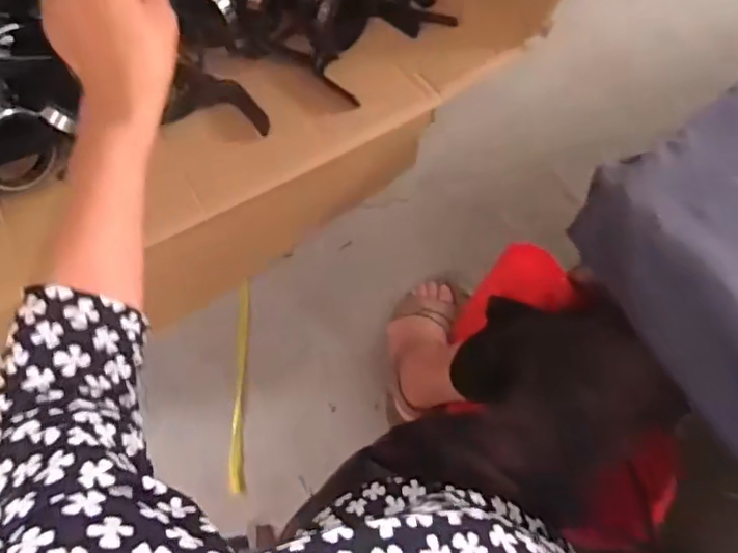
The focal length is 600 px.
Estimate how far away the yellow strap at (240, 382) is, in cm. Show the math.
Edges: (242, 286), (236, 496)
Actual span ≈ 31.2 cm
Span in pixels = √((242 - 236)² + (496 - 286)²) = 210 px
Distance = focal length · actual span / span in pixels = 600 · 31.2 / 210 = 89.1 cm
